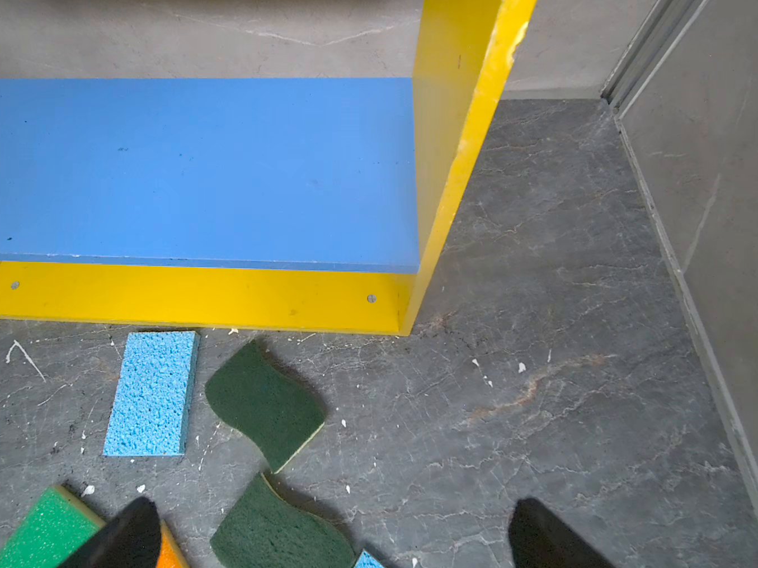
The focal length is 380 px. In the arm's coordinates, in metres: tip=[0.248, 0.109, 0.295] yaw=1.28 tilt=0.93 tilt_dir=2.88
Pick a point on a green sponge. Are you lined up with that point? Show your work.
Green sponge: pixel (260, 402)
Spot straight below the gripper: (344, 503)
Gap right in the picture ~ -0.080 m
Gap up in the picture ~ 0.083 m
Picture right, in the arm's axes = (cos(yaw), sin(yaw)) = (cos(1.28), sin(1.28)) = (0.287, 0.958)
Picture up, in the arm's axes = (-sin(yaw), cos(yaw)) = (-0.958, 0.287)
Move = gap right * picture right + gap up * picture up = -0.080 * (0.287, 0.958) + 0.083 * (-0.958, 0.287) = (-0.102, -0.053) m
Goal = tip + move = (0.248, 0.109) + (-0.102, -0.053) = (0.146, 0.056) m
Length of the move = sqrt((-0.102)**2 + (-0.053)**2) = 0.115 m
Lined up (within 0.02 m)? 0.115 >= 0.02, so no
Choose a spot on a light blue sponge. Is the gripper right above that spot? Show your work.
Light blue sponge: pixel (148, 421)
Spot straight below the gripper: (344, 503)
Gap right in the picture ~ -0.195 m
Gap up in the picture ~ 0.071 m
Picture right, in the arm's axes = (cos(yaw), sin(yaw)) = (cos(1.28), sin(1.28)) = (0.287, 0.958)
Picture up, in the arm's axes = (-sin(yaw), cos(yaw)) = (-0.958, 0.287)
Move = gap right * picture right + gap up * picture up = -0.195 * (0.287, 0.958) + 0.071 * (-0.958, 0.287) = (-0.124, -0.166) m
Goal = tip + move = (0.248, 0.109) + (-0.124, -0.166) = (0.124, -0.057) m
Length of the move = sqrt((-0.124)**2 + (-0.166)**2) = 0.207 m
Lined up (within 0.02 m)? 0.207 >= 0.02, so no
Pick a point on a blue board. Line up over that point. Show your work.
Blue board: pixel (230, 174)
Spot straight below the gripper: (344, 503)
Gap right in the picture ~ -0.093 m
Gap up in the picture ~ 0.244 m
Picture right, in the arm's axes = (cos(yaw), sin(yaw)) = (cos(1.28), sin(1.28)) = (0.287, 0.958)
Picture up, in the arm's axes = (-sin(yaw), cos(yaw)) = (-0.958, 0.287)
Move = gap right * picture right + gap up * picture up = -0.093 * (0.287, 0.958) + 0.244 * (-0.958, 0.287) = (-0.260, -0.019) m
Goal = tip + move = (0.248, 0.109) + (-0.260, -0.019) = (-0.012, 0.090) m
Length of the move = sqrt((-0.260)**2 + (-0.019)**2) = 0.261 m
Lined up to begin with (within 0.02 m)? 0.261 >= 0.02, so no
